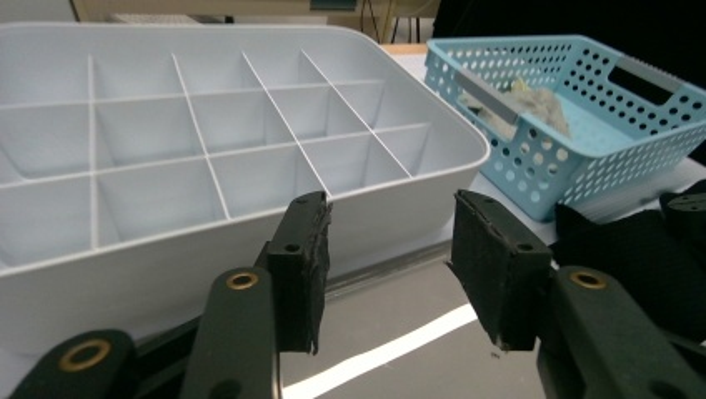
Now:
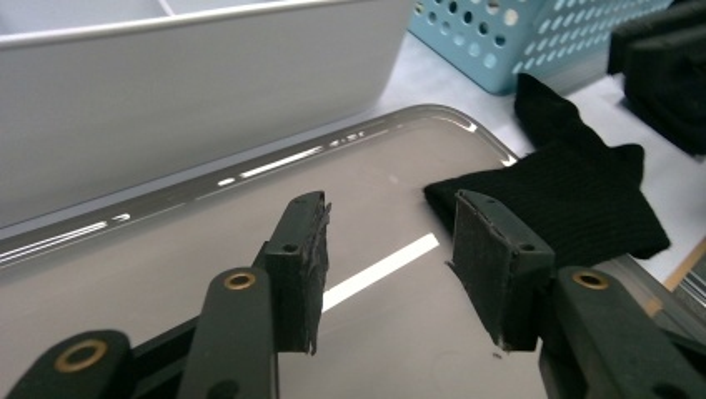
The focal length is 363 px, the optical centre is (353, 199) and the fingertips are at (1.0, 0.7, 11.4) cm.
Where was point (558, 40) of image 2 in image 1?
[593, 183]
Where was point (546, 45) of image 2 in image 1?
[582, 188]
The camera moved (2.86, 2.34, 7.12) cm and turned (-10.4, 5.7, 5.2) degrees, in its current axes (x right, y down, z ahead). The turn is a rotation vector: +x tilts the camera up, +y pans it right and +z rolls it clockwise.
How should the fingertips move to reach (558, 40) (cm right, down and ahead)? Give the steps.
Match in image 1: (593, 183)
Lens distortion: small
Without the rotation = (593, 183) rotated by (10.4, -5.7, -5.2) degrees = (545, 99)
Shift in y = 99 - 40 = 59 px
Pixels from centre = 99 - 199 = -100 px
Depth = (focal length * move down - pixels from centre * move ahead) / shift = (363 * 2.34 - (-100) * 7.12) / 59 = (849.42 - (-712)) / 59 = 1561.42 / 59 = 26.5 cm
Right of the camera ~ 15.2 cm
Down from the camera ~ -11.7 cm
Offset = (right, down, depth) - fingertips = (15.2, -11.7, 26.5) - (1.0, 0.7, 11.4) = (14.2, -12.4, 15.1) cm
If I closed now, would that point be between the fingertips? no
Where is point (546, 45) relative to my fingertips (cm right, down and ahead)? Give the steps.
Match in image 1: (582, 188)
Lens distortion: small
Without the rotation = (582, 188) rotated by (10.4, -5.7, -5.2) degrees = (535, 105)
Shift in y = 105 - 45 = 60 px
Pixels from centre = 105 - 199 = -94 px
Depth = (focal length * move down - pixels from centre * move ahead) / shift = (363 * 2.34 - (-94) * 7.12) / 60 = (849.42 - (-669.28)) / 60 = 1518.7 / 60 = 25.3 cm
Right of the camera ~ 13.6 cm
Down from the camera ~ -10.9 cm
Offset = (right, down, depth) - fingertips = (13.6, -10.9, 25.3) - (1.0, 0.7, 11.4) = (12.6, -11.6, 13.9) cm
If I closed now, would that point be between the fingertips? no
